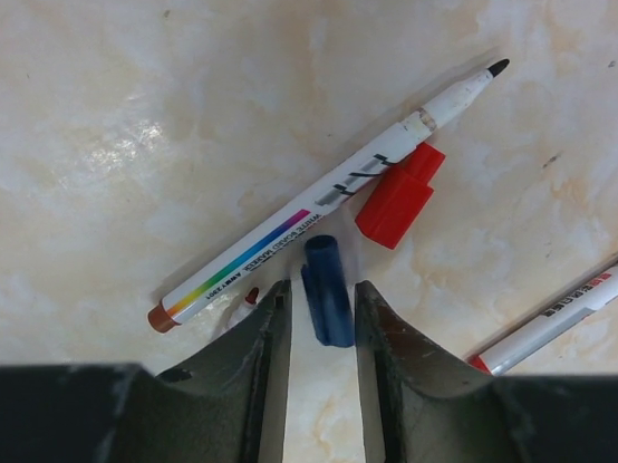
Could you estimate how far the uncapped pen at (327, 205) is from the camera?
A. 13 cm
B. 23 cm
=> A. 13 cm
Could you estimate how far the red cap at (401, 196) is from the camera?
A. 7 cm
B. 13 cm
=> B. 13 cm
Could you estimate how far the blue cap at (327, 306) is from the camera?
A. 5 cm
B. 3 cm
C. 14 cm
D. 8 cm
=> C. 14 cm
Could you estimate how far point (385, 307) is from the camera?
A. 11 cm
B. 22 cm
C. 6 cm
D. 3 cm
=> A. 11 cm
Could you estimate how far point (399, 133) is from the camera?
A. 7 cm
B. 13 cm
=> B. 13 cm
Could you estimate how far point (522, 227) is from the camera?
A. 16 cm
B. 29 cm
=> A. 16 cm
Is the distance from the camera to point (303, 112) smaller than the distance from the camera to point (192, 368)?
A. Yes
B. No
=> B. No
